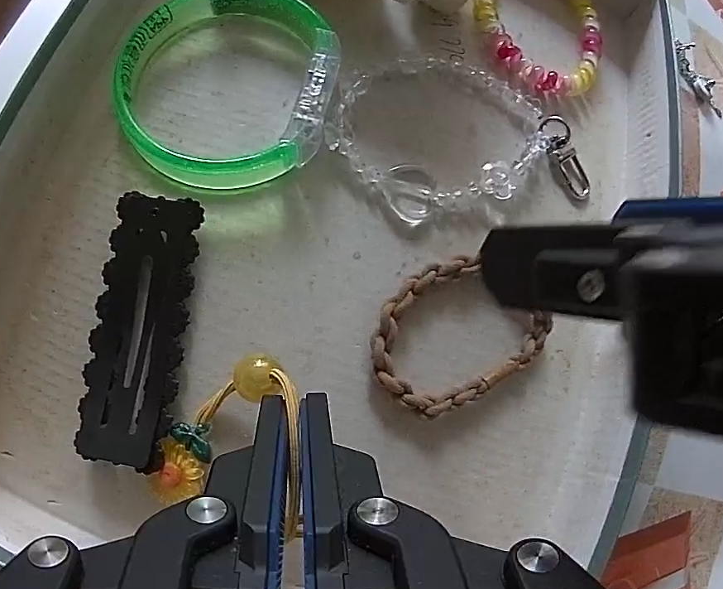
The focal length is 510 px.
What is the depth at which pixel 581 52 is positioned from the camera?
0.195 metres

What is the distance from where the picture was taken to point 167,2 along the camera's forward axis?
149 millimetres

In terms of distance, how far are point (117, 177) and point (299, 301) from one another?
73 mm

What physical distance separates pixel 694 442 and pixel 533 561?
16.7 centimetres

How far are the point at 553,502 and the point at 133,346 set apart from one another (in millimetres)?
151

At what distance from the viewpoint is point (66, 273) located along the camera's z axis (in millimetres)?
142

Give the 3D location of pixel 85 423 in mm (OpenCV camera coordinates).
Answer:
(-78, 38, 128)

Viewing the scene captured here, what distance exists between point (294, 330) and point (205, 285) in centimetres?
3.0

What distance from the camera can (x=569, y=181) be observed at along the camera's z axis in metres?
0.179

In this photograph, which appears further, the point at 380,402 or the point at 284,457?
the point at 380,402

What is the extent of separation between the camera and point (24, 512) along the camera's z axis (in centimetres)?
12.5

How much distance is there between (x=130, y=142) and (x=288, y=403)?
100 millimetres

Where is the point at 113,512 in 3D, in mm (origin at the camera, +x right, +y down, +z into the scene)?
(-75, 69, 135)

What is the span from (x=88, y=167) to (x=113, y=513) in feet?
0.371

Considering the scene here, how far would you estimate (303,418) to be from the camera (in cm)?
11.3

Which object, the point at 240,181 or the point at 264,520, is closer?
the point at 264,520

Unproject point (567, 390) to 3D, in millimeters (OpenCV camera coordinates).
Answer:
(74, 34, 170)

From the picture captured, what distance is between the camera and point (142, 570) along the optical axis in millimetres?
63

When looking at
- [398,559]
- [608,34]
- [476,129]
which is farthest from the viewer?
[608,34]

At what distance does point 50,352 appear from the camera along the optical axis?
0.453ft

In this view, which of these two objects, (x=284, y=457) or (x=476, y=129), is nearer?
(x=284, y=457)

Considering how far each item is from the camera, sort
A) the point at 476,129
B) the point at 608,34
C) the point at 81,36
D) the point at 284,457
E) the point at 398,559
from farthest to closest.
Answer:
the point at 608,34 > the point at 476,129 > the point at 81,36 > the point at 284,457 > the point at 398,559

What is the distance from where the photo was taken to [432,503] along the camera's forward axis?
15.5cm
